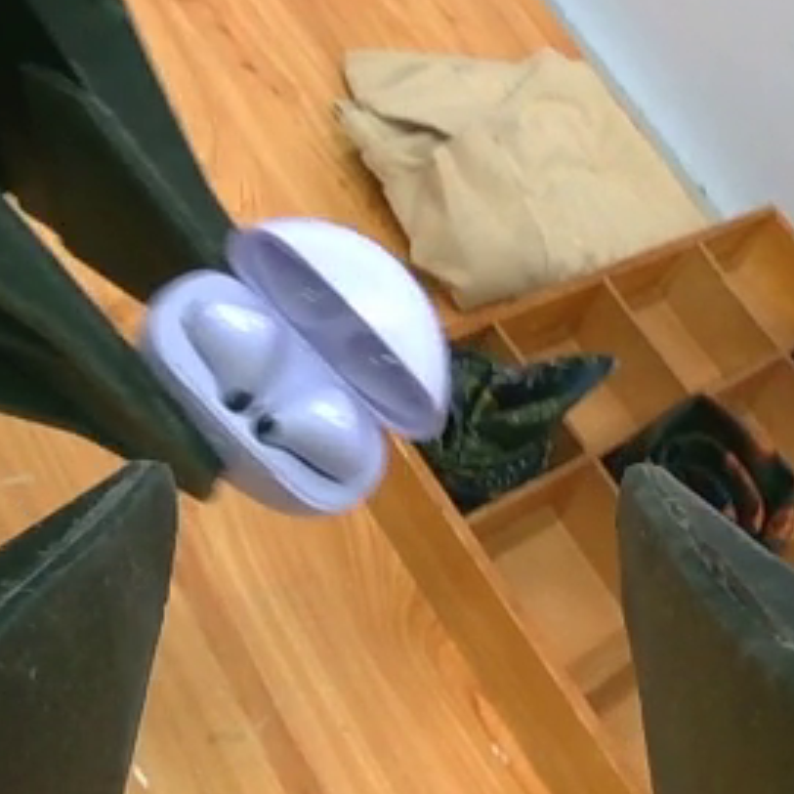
width of the lilac charging case @ x=364, y=350 (mm)? No need to be exact.
44
